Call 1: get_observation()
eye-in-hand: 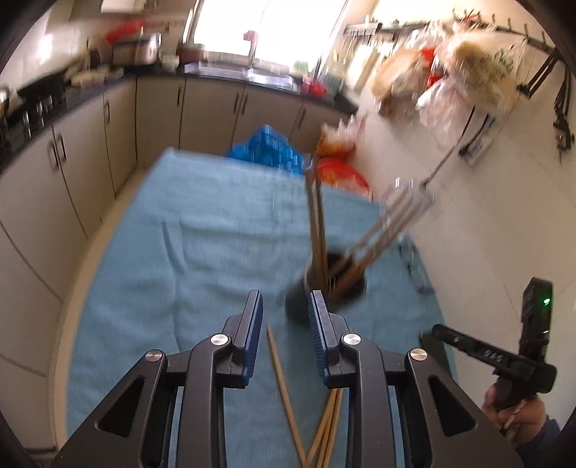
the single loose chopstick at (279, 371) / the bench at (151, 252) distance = 25.5 centimetres
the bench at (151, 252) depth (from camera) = 29.7 centimetres
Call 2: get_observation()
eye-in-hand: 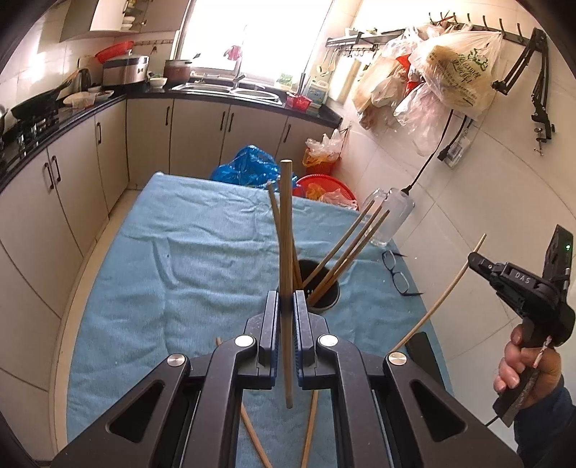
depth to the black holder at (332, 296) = 29.7 centimetres
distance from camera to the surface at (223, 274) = 36.9 centimetres
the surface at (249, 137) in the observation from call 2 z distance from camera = 130.2 centimetres
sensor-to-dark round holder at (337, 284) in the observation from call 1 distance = 28.4 centimetres
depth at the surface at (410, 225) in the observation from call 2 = 70.9 centimetres
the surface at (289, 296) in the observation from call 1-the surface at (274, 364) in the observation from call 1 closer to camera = the surface at (274, 364) in the observation from call 1
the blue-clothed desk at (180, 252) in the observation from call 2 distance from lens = 36.7 centimetres
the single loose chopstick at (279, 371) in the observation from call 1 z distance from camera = 25.2 centimetres
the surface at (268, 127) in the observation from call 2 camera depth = 127.0 centimetres
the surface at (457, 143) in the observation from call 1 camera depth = 50.4 centimetres
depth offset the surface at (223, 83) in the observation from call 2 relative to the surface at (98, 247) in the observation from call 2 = 39.5 centimetres
